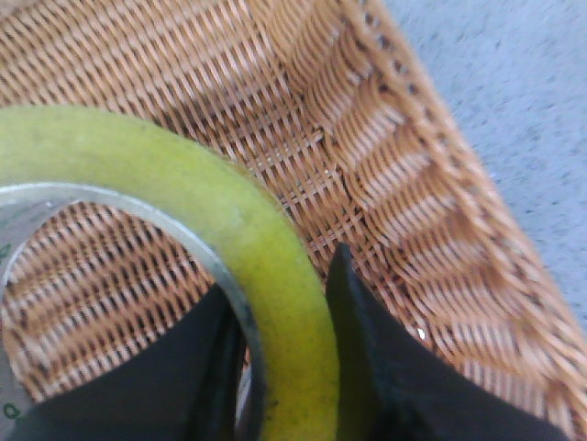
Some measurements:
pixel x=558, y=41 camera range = 9.4 inches.
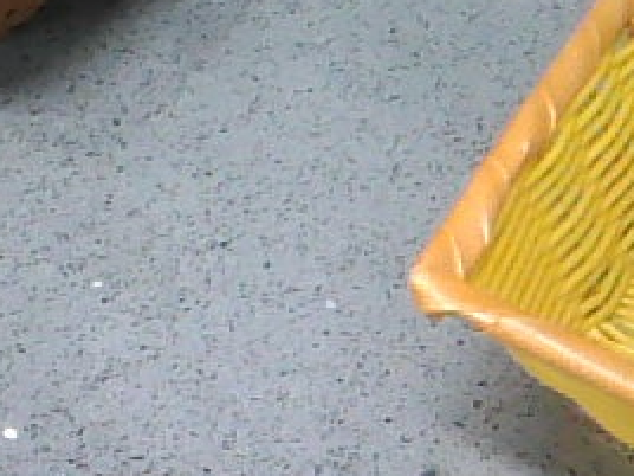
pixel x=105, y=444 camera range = 14.1 inches.
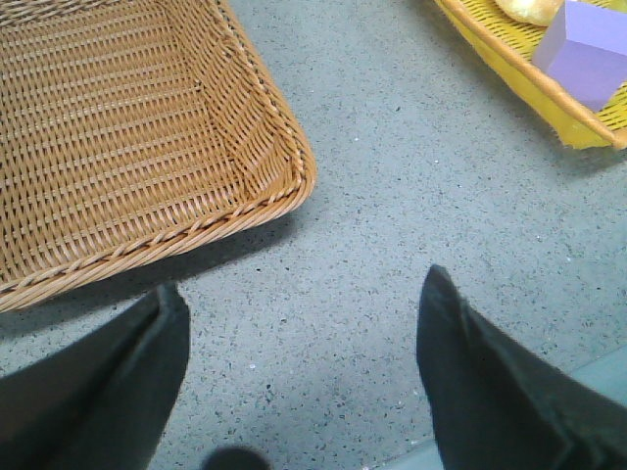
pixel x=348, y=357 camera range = 11.9 inches.
